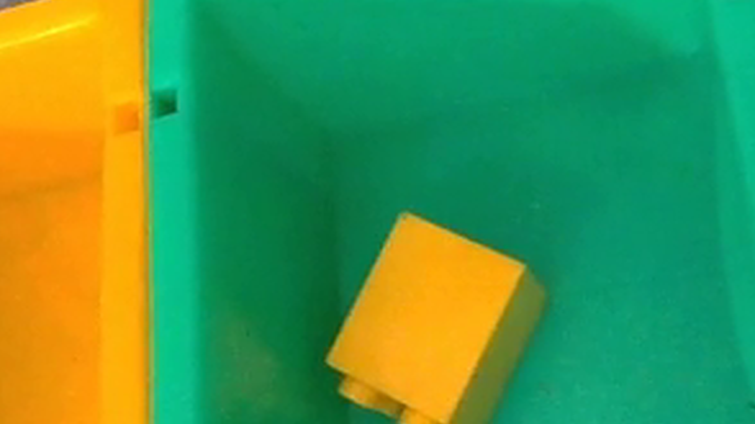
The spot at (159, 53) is 8 centimeters above the counter.
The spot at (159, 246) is 8 centimeters above the counter.
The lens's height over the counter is 24 centimeters.
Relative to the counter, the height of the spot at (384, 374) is 4 centimeters.
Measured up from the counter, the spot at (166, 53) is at 8 centimeters.
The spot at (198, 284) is 8 centimeters above the counter.
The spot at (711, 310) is 0 centimeters above the counter.
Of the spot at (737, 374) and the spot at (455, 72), the spot at (737, 374) is lower.
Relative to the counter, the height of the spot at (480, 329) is 4 centimeters.
